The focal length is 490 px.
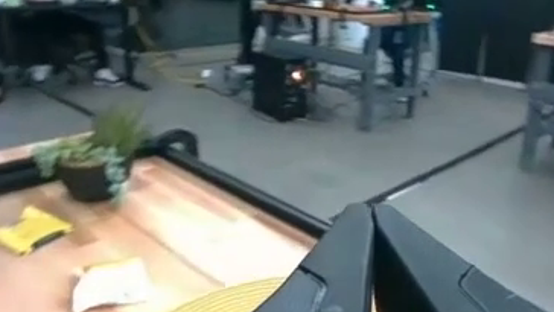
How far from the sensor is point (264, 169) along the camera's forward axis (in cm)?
294.1

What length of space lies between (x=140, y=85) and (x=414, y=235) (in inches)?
187.15

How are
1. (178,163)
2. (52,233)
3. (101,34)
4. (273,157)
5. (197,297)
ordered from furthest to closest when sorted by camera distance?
(101,34) > (273,157) > (178,163) > (52,233) > (197,297)

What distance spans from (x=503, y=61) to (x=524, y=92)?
1.207 ft

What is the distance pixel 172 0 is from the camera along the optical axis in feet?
16.354

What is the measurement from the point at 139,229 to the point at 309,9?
10.309 feet

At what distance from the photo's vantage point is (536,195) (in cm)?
258.6

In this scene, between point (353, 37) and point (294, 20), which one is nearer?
point (353, 37)

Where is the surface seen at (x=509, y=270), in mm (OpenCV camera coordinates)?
(956, 471, 1954)

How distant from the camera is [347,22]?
3524mm

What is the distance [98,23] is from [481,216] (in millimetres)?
3669

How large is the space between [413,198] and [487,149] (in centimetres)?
99.6

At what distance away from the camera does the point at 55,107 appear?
390.1 cm

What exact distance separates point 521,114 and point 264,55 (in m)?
2.158

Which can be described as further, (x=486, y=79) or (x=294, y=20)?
(x=486, y=79)

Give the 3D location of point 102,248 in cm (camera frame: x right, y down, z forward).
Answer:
(-19.3, 10.4, 58.2)

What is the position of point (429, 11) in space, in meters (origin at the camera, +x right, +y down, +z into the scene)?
(1.156, -1.093, 3.613)

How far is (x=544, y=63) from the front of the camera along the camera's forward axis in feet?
8.804

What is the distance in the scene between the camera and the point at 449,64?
5.014 metres

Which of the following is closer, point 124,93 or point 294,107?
point 294,107

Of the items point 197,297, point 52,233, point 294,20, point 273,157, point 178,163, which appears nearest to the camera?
point 197,297

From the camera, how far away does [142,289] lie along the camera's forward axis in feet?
1.669

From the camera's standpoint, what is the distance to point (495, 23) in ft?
15.013
